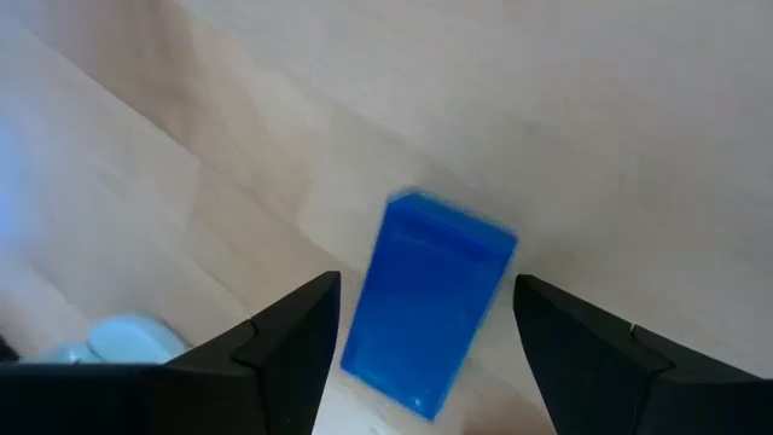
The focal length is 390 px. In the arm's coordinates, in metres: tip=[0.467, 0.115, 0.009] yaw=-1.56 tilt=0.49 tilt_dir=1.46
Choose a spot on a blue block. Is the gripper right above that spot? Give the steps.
Blue block: pixel (430, 301)
Where the gripper would land: (426, 289)
Error right in the image ≈ 0.003 m
Error up in the image ≈ 0.000 m
Image right, in the arm's axes = (cos(yaw), sin(yaw)) = (cos(-1.56), sin(-1.56)) = (0.011, -1.000)
Image up, in the arm's axes = (-sin(yaw), cos(yaw)) = (1.000, 0.011)
Move = error right · image right + error up · image up = 0.003 · (0.011, -1.000) + 0.000 · (1.000, 0.011) = (0.000, -0.003) m
Target = tip + move = (0.467, 0.115) + (0.000, -0.003) = (0.467, 0.112) m
Distance to move = √(0.000² + (-0.003)²) = 0.003 m
Lined up (within 0.02 m)? 0.003 < 0.02, so yes
